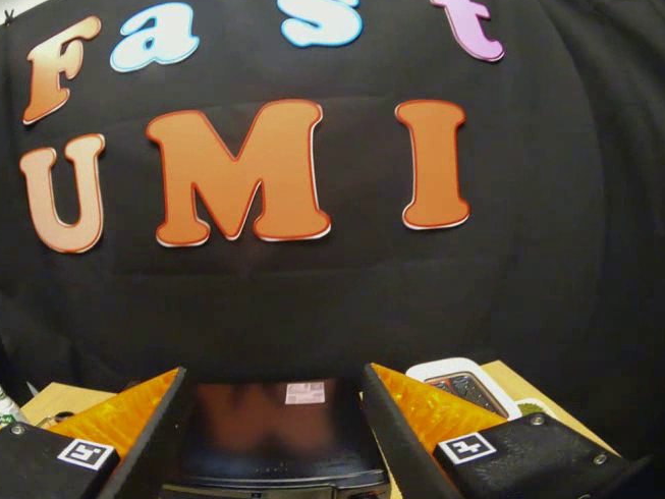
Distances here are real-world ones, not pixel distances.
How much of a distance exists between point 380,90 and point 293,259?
1.388 ft

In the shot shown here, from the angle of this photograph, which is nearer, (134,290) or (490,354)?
(134,290)

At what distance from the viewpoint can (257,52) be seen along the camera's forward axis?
0.54 metres

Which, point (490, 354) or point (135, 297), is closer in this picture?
point (135, 297)

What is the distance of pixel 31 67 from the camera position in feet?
1.54

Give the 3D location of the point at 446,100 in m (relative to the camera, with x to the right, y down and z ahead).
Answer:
(0.252, -0.347, 0.605)

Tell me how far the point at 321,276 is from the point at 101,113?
62.7cm

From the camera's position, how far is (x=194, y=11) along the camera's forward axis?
50.2 cm

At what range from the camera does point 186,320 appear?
0.65 m

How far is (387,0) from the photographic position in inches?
21.23

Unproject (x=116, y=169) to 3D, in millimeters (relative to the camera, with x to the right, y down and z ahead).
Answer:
(-442, -191, 568)

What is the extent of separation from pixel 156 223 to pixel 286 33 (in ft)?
1.74

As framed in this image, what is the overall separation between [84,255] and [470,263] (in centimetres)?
86.4

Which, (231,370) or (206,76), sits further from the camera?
(231,370)

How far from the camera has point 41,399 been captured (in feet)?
1.54

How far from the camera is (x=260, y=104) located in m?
0.57

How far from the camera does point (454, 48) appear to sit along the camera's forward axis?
1.900ft

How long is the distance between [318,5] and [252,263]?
2.140ft

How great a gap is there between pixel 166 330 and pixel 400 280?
52.0 centimetres

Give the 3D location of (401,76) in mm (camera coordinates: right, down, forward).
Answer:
(157, -394, 585)

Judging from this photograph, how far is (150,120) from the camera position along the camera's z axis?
554 millimetres
